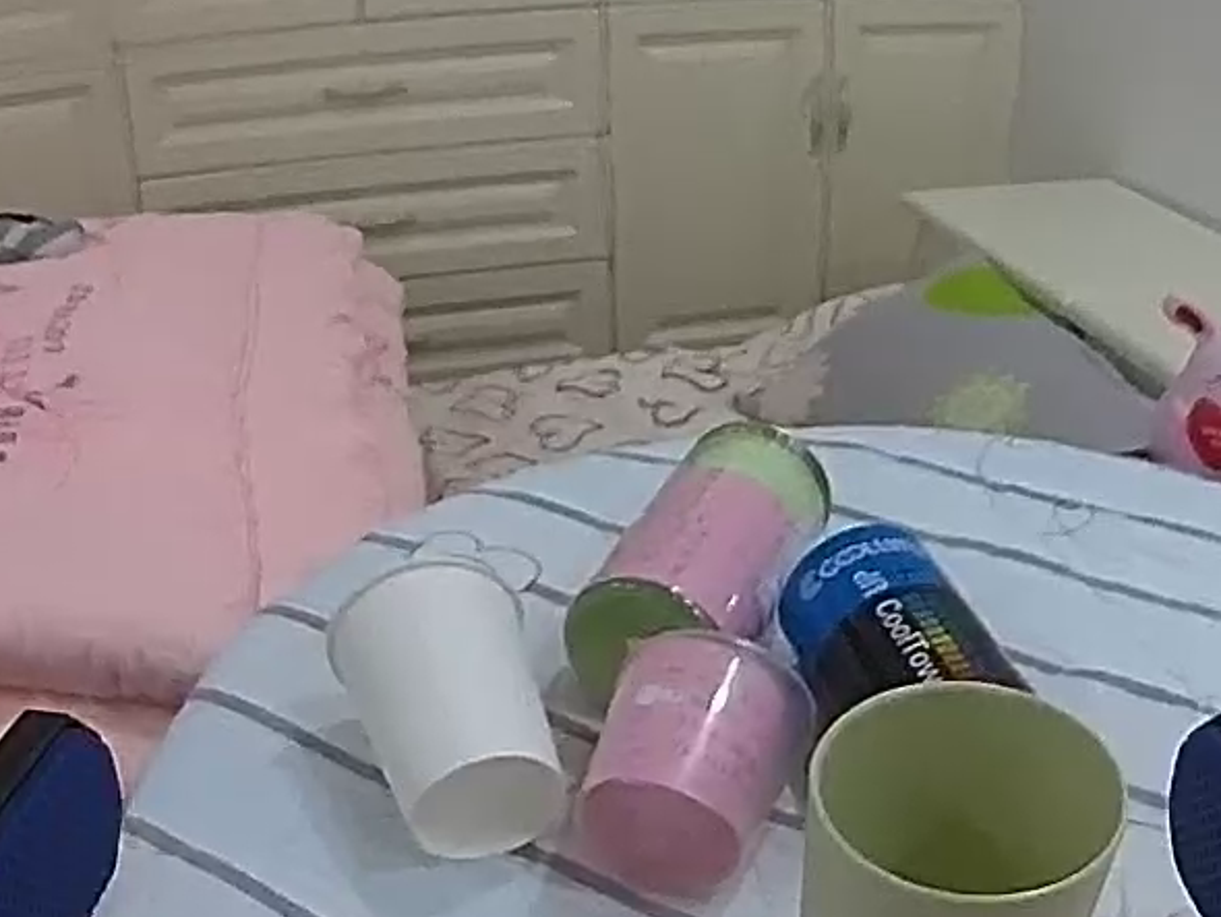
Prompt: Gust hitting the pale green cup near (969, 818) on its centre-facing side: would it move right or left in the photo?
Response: right

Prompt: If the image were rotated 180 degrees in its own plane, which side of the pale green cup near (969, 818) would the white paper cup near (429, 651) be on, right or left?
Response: right

